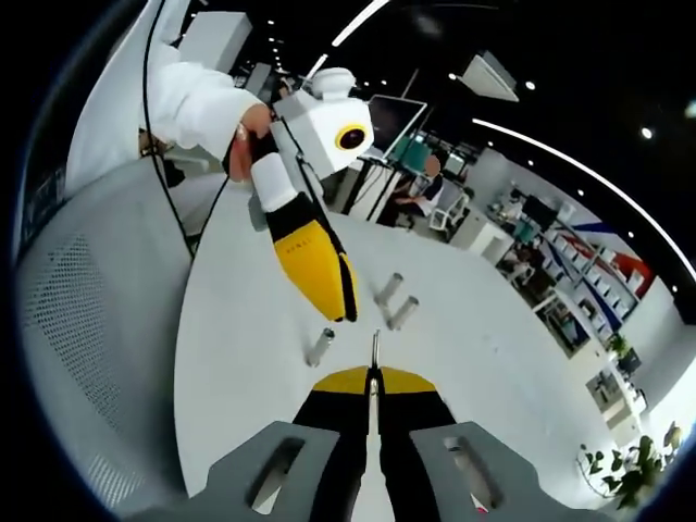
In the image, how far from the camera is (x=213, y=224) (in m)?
0.36

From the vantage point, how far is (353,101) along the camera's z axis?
0.14 metres

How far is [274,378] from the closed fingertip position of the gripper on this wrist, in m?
0.14

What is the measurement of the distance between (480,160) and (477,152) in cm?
21.4

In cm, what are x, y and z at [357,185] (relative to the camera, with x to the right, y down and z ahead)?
(-2.0, -33.9, 93.4)

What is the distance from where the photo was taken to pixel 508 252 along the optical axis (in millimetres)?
3521

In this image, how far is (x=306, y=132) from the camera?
0.466 ft

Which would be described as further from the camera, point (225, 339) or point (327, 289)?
point (225, 339)

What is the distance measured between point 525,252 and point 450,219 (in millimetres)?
1603

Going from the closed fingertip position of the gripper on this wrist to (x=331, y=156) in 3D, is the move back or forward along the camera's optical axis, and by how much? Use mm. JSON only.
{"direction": "forward", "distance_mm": 46}

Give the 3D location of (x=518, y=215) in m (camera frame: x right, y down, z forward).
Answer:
(2.838, -0.912, 3.452)

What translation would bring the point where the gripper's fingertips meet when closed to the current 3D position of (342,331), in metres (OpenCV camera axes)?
(-0.032, 0.030, 0.191)

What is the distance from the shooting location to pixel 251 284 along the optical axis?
30.4 cm

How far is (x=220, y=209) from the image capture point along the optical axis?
40.5 cm

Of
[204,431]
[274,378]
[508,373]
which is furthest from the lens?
[508,373]

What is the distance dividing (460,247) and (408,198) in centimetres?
155.0

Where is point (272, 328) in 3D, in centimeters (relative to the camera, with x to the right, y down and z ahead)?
(-11.1, 7.8, 26.5)

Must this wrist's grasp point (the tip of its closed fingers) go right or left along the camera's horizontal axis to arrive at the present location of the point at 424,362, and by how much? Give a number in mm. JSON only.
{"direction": "right", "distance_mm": 94}

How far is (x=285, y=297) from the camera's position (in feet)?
1.04

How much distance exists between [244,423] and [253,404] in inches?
0.98

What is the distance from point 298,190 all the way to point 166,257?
0.24 metres

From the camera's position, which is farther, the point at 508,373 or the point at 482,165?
the point at 482,165

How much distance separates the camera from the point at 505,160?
15.281ft

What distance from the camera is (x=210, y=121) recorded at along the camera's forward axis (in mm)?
139

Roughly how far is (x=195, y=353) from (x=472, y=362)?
443mm

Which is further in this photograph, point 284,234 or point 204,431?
point 204,431

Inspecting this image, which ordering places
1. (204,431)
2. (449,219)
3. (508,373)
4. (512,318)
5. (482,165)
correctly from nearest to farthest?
(204,431) → (508,373) → (512,318) → (449,219) → (482,165)
